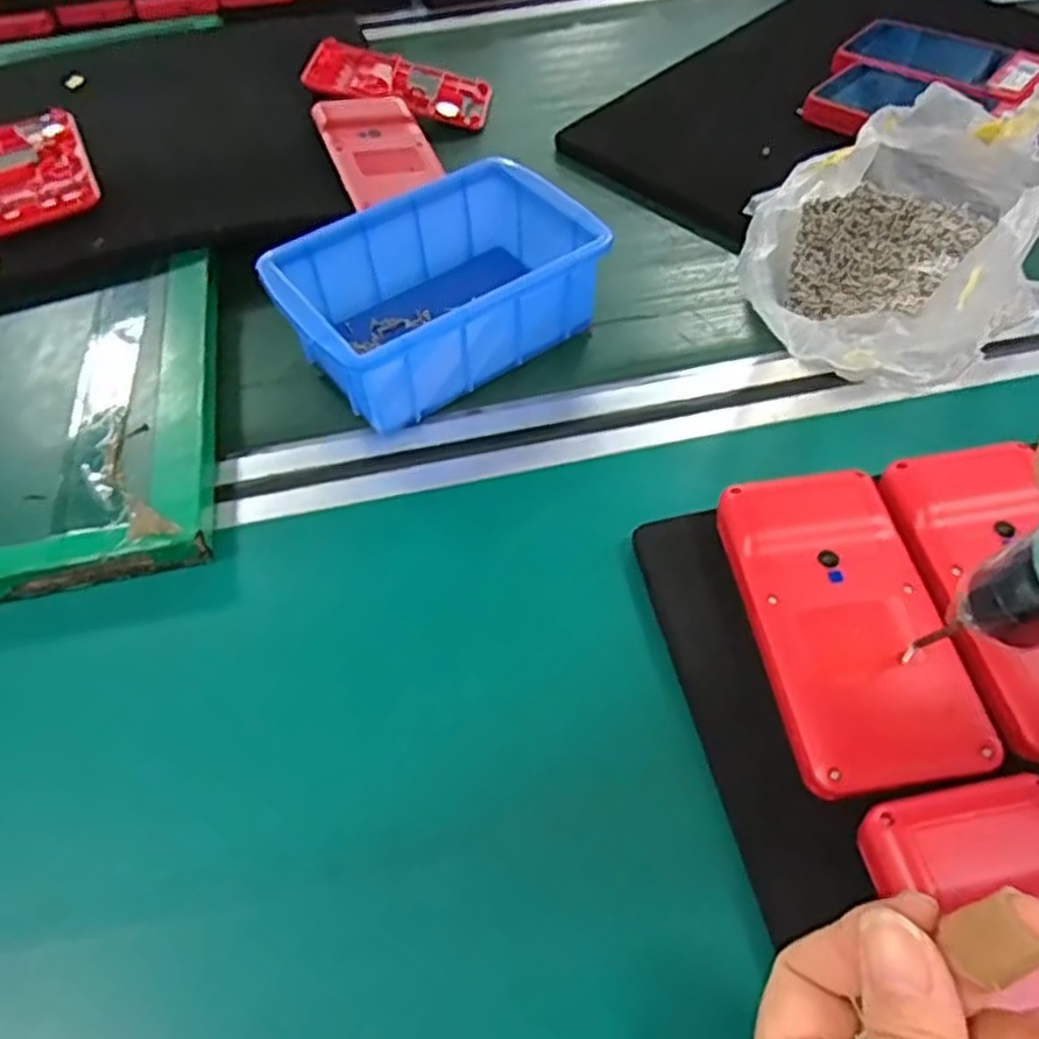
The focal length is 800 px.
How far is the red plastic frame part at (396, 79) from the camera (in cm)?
53.5
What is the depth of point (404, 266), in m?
0.360
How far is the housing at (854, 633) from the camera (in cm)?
28.6
